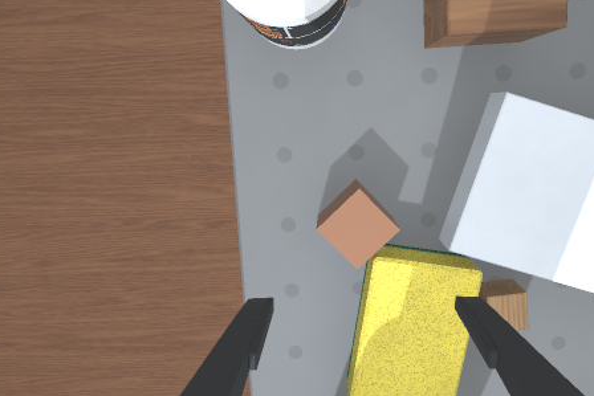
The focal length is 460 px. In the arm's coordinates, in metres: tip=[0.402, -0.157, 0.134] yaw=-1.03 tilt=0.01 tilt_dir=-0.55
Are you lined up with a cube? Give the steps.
Cube: pixel (357, 224)
Spot straight below the gripper: (350, 225)
Offset right in the picture ≈ 0.004 m
Offset up in the picture ≈ 0.000 m
Picture right, in the arm's axes = (cos(yaw), sin(yaw)) = (cos(-1.03), sin(-1.03)) = (0.515, -0.857)
Picture up, in the arm's axes = (-sin(yaw), cos(yaw)) = (0.857, 0.515)
Move = offset right × picture right + offset up × picture up = 0.004 × (0.515, -0.857) + 0.000 × (0.857, 0.515) = (0.002, -0.003) m
Target = tip + move = (0.402, -0.157) + (0.002, -0.003) = (0.404, -0.160) m
Distance to move = √(0.002² + (-0.003)²) = 0.004 m
Lined up (within 0.02 m)? 0.004 < 0.02, so yes
